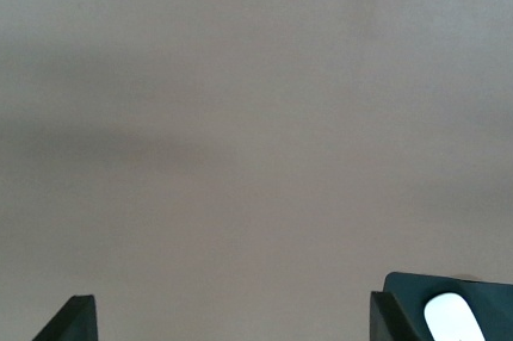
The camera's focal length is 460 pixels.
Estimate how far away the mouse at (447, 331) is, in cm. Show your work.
Actual size ≈ 5.8 cm
Endpoints: (433, 339), (475, 318)
Apparent size = √((475 - 433)² + (339 - 318)²) = 47 px
Depth = focal length · actual size / apparent size = 460 · 5.8 / 47 = 56.8 cm
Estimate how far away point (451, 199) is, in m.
0.56
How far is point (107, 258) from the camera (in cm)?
57.6
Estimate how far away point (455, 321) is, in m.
0.57
